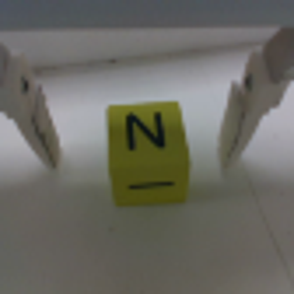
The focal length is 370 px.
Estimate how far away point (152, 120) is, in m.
0.158
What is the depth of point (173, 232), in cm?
16.9
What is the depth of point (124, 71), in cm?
23.5
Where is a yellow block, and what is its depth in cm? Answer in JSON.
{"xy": [148, 152], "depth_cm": 14.9}
